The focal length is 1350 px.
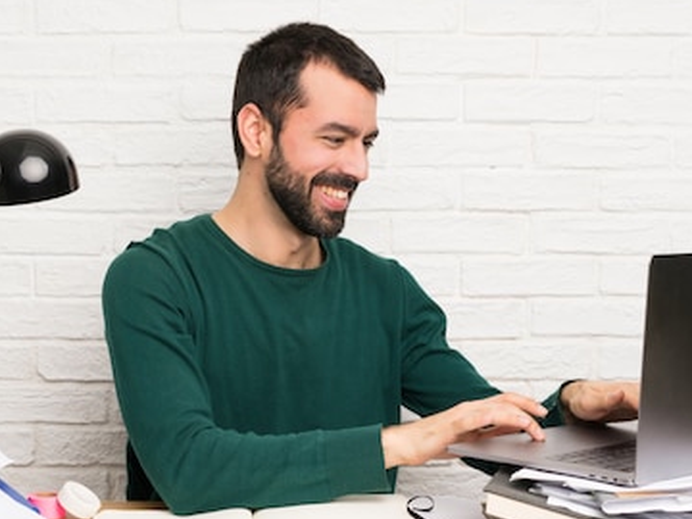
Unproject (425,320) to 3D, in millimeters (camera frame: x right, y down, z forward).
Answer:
(137, 104, 2343)

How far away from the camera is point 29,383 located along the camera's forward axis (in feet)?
8.07

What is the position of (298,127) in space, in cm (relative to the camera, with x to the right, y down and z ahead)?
(-8, -21, 219)

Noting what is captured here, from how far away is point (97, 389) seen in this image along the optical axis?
2.48 meters

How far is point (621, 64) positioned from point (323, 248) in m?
0.67

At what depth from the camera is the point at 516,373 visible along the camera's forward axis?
2.53 meters

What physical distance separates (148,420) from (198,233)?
1.50ft

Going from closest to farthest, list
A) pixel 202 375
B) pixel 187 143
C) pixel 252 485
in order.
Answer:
pixel 252 485
pixel 202 375
pixel 187 143

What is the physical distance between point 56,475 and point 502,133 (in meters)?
1.03

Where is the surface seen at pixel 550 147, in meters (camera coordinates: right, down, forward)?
(0.37, -0.20, 2.51)

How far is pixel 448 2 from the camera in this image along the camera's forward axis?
2469 mm

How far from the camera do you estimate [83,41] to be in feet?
7.92

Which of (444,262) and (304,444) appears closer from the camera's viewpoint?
(304,444)

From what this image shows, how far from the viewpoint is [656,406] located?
4.58 ft

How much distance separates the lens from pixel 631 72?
2514mm

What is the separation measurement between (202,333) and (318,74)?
46 centimetres

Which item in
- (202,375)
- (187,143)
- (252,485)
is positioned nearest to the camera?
(252,485)

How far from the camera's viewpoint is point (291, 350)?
2.20 m

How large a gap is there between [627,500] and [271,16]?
4.24ft

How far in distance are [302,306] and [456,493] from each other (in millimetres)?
589

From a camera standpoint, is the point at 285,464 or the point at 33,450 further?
the point at 33,450

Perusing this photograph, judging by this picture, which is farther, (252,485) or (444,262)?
(444,262)

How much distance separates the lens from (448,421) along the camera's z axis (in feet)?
5.64
